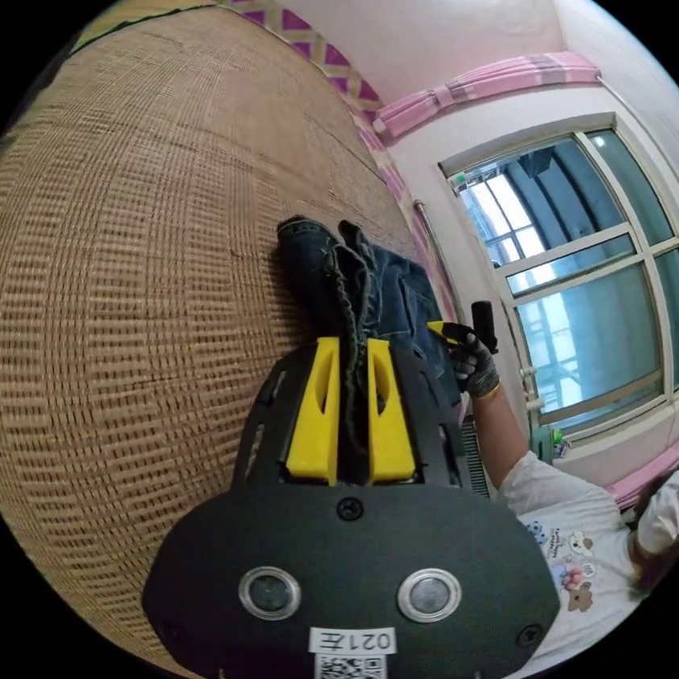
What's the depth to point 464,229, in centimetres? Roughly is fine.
Roughly 132 centimetres from the viewpoint.
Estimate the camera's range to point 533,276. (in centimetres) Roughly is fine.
It's about 124 centimetres away.
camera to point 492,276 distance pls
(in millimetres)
The camera is 1274 millimetres from point 492,276.
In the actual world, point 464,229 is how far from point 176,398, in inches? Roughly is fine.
Around 69 inches, point to point.
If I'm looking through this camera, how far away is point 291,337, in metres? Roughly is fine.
0.22 metres or so.
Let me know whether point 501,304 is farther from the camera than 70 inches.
no
